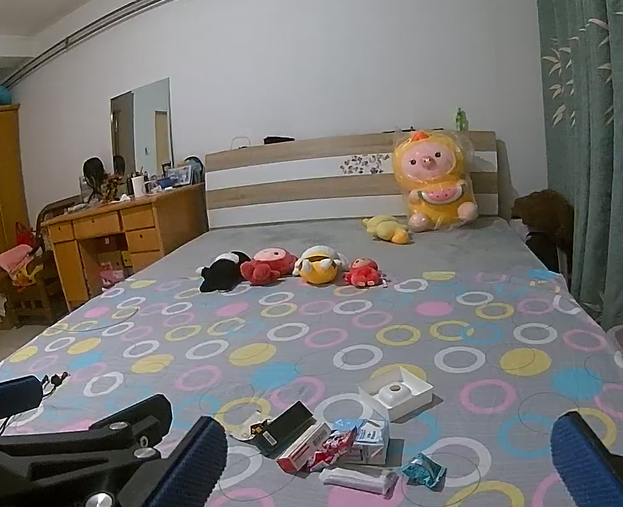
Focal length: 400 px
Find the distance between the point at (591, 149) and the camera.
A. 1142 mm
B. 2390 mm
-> A
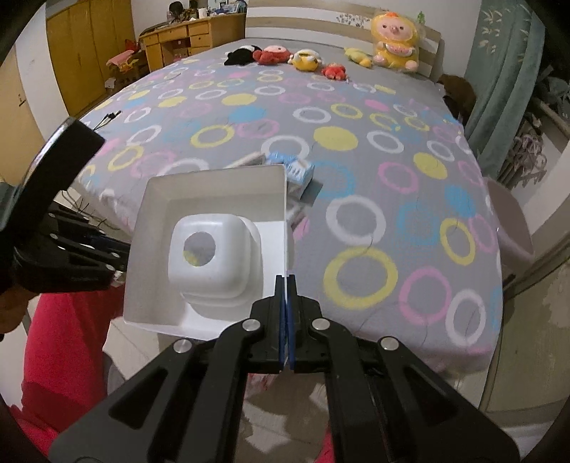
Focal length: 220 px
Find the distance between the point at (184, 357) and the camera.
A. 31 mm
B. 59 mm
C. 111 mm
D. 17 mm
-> B
